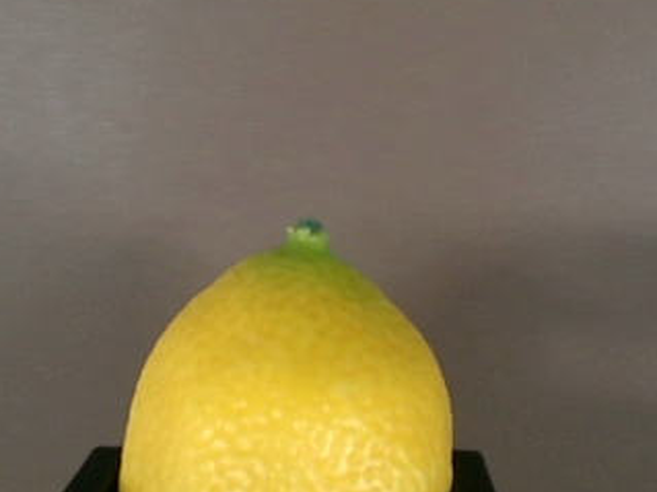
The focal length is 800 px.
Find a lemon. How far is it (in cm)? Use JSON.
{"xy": [285, 476], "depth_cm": 12.0}
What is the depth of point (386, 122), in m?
0.253
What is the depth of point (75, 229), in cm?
25.3
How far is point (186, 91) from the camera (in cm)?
25.2
